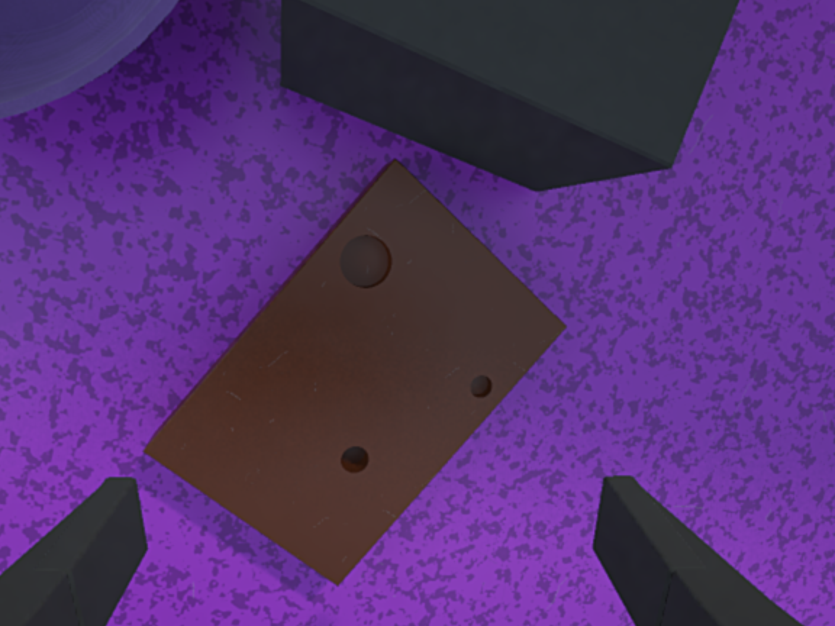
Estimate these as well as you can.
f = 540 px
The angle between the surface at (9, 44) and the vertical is 38°.
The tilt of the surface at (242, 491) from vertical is 90°.
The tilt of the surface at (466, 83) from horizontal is 89°.
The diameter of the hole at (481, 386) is 0.9 cm.
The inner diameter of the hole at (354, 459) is 1.1 cm.
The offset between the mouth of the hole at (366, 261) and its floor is 0.7 cm.
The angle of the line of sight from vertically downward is 16°.
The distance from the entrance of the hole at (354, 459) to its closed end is 0.9 cm.
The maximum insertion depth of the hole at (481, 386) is 0.5 cm.
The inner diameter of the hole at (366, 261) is 1.9 cm.
